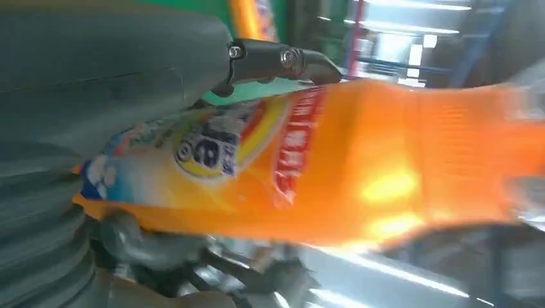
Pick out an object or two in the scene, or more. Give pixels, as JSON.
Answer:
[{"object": "bottle", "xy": [360, 167]}]

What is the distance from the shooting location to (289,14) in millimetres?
810

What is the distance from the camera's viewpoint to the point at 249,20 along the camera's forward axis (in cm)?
49.8
